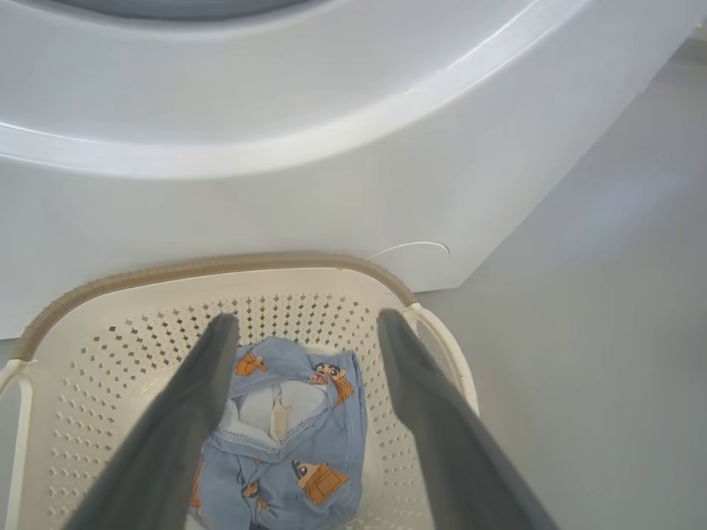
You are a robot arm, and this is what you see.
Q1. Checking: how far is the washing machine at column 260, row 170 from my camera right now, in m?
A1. 0.226m, roughly.

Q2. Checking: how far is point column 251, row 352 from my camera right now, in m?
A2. 0.366m, roughly.

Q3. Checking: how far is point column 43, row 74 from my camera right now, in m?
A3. 0.153m, roughly.

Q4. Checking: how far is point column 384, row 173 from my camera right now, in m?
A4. 0.253m, roughly.

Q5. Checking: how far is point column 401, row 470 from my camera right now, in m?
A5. 0.306m, roughly.

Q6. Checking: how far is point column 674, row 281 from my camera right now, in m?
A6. 0.584m, roughly.

